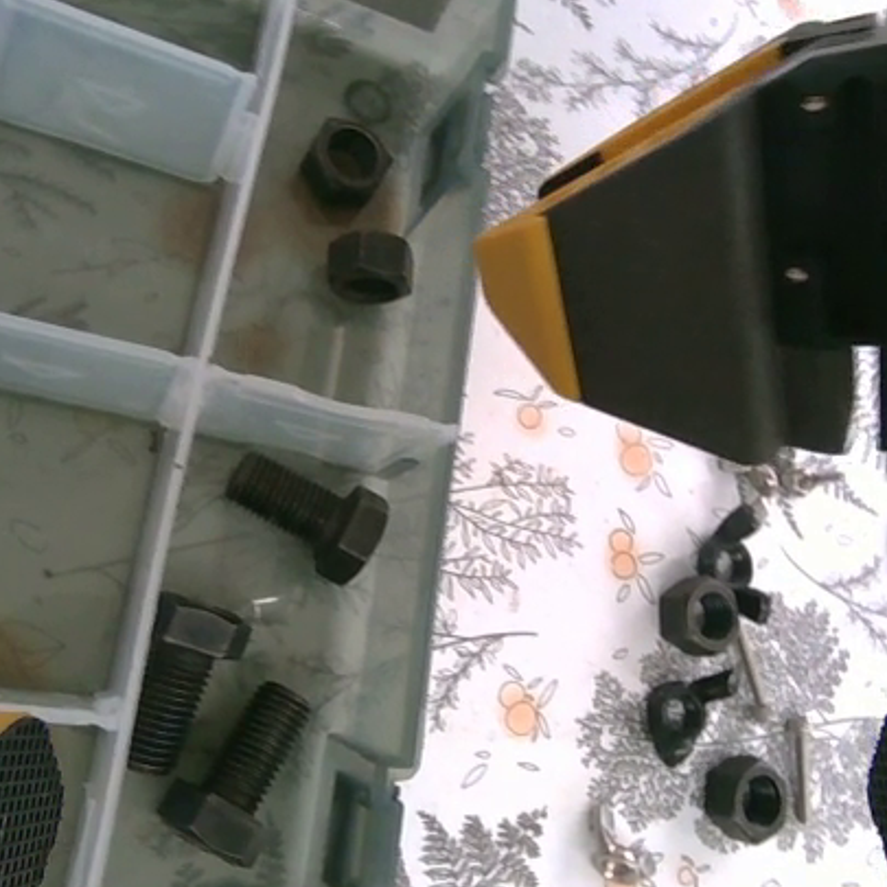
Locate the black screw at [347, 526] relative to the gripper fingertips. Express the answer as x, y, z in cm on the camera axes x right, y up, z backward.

[-2.7, 1.0, -12.9]

